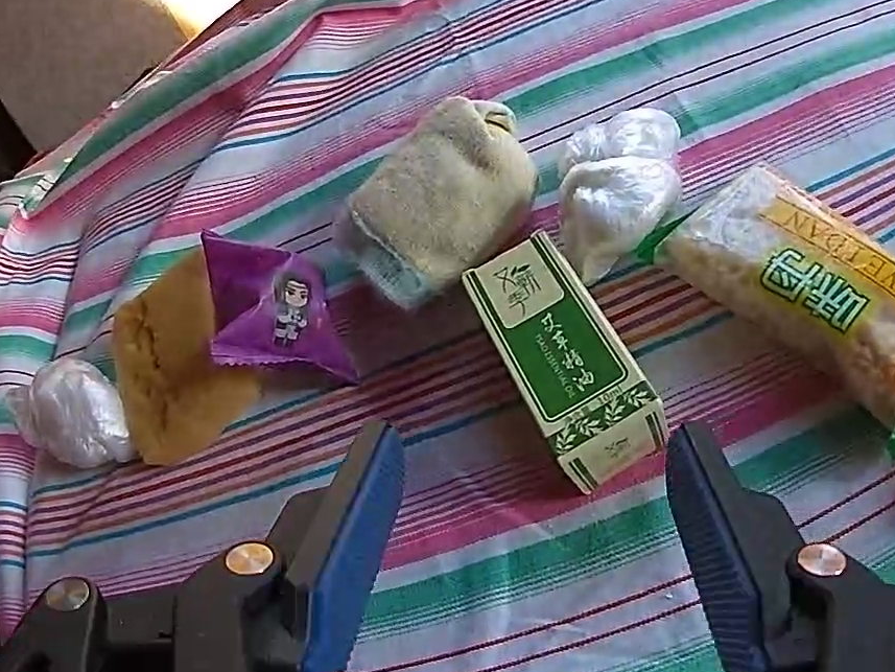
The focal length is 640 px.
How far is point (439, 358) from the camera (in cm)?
22.0
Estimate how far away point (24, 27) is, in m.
0.707
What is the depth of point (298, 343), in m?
0.205
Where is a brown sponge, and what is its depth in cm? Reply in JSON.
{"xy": [172, 366], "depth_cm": 21.0}
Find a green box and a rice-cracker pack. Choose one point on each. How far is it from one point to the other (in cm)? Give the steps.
Green box: at (564, 361), depth ~ 17.5 cm
Rice-cracker pack: at (830, 303), depth ~ 16.5 cm
Gap across the image ~ 7.6 cm
Depth gap = 17.5 - 16.5 = 1.0 cm
Total distance = sqrt(gap across the image**2 + depth gap**2) = sqrt(7.6**2 + 1.0**2) = 7.7 cm
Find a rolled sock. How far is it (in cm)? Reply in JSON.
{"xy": [439, 199], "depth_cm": 20.9}
